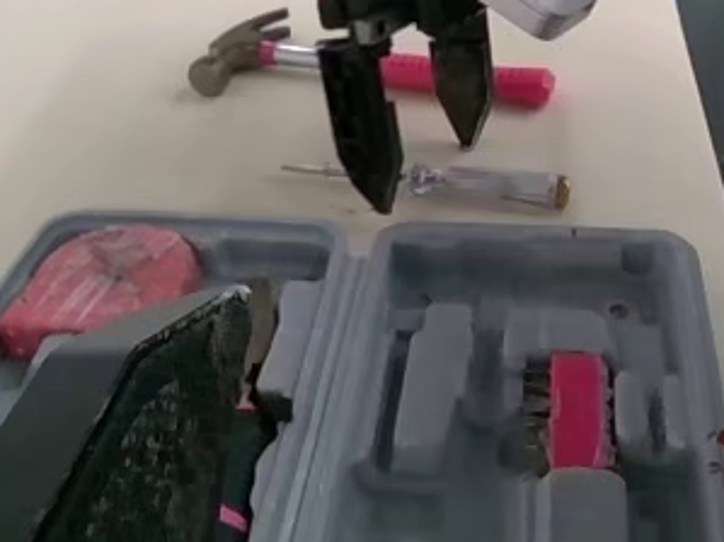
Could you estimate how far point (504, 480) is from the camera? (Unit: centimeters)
~27.3 centimeters.
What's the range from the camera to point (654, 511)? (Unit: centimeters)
~25.3 centimeters.
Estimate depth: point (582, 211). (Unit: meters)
~0.373 meters.
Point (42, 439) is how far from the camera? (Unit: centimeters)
~6.9 centimeters.
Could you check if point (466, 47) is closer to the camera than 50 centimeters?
Yes.
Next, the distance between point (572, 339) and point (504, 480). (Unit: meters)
~0.051 meters.
